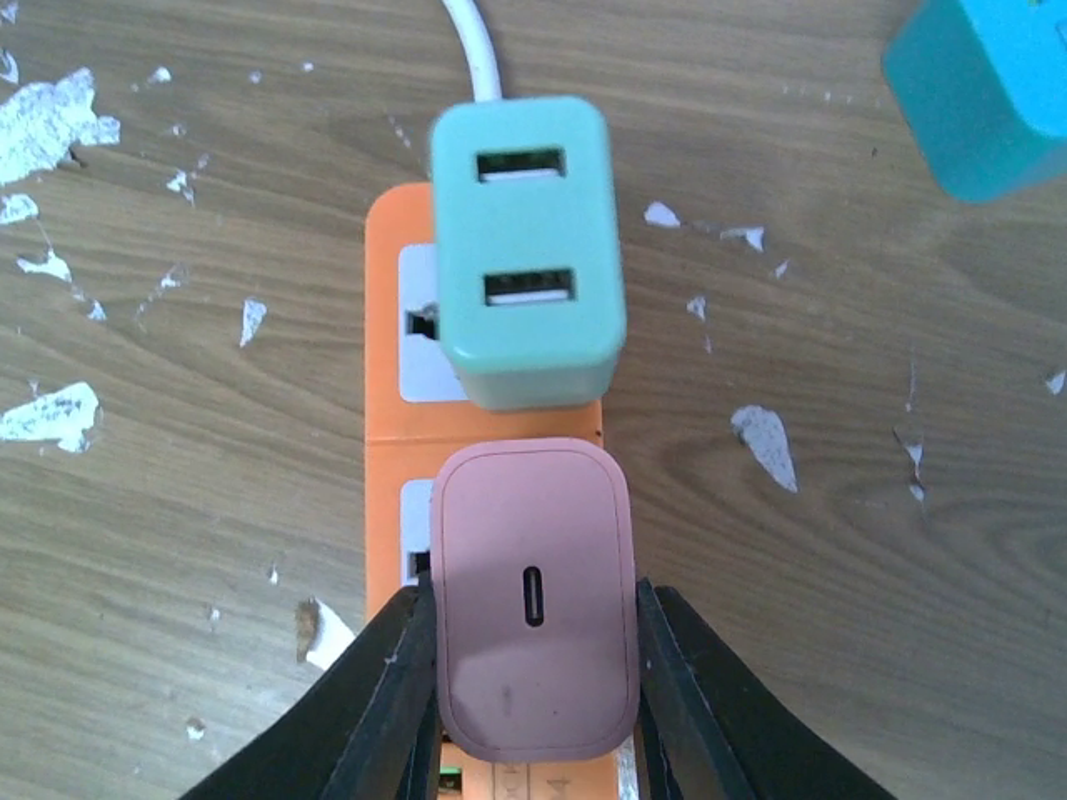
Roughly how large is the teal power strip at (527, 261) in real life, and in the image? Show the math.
True size: about 4.7 cm
Edge pixels: (516, 100), (538, 406)
Size in the image = sqrt((538 - 516)^2 + (406 - 100)^2) = 307 px
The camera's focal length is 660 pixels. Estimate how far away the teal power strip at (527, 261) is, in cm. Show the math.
Distance from the camera = focal length * true size / size in the image = 660 * 4.7 / 307 = 10.1 cm
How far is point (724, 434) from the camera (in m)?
0.159
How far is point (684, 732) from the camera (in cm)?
6.3
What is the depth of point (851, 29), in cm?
17.0
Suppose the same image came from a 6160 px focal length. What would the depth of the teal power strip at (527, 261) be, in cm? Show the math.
Distance from the camera = focal length * true size / size in the image = 6160 * 4.7 / 307 = 94.3 cm
